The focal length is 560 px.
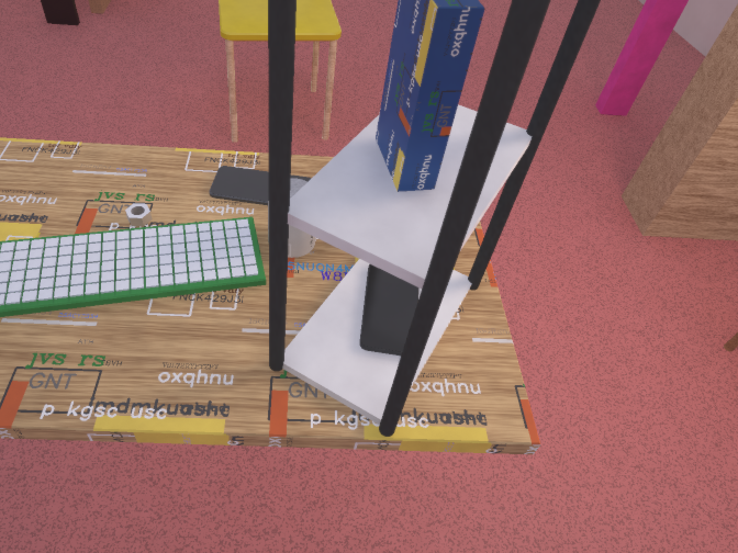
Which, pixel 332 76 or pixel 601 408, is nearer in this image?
pixel 601 408

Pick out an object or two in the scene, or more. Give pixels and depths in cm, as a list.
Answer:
- nut [138, 214]: 83.0 cm
- box [424, 86]: 45.5 cm
- phone [387, 312]: 74.1 cm
- keyboard [89, 270]: 72.5 cm

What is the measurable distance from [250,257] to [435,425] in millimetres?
336

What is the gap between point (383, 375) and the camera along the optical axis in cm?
68.5

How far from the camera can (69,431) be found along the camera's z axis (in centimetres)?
60.0

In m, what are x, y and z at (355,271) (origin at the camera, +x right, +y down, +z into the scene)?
(-0.020, -0.007, 0.793)

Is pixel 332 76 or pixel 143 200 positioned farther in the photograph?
pixel 332 76

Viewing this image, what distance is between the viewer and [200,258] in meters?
0.77

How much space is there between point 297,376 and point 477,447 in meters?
0.23

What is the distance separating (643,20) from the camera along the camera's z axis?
246.7 cm

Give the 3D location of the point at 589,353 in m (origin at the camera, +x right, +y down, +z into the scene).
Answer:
(0.672, 0.238, 1.788)

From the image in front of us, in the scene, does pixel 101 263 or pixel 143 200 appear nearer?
pixel 101 263

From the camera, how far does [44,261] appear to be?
72.5 centimetres

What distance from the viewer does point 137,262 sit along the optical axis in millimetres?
745

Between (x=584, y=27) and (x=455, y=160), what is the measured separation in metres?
0.16

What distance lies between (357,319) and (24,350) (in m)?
0.41

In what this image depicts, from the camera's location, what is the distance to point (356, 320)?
73.5 cm

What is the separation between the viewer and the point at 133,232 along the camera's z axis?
2.565 feet
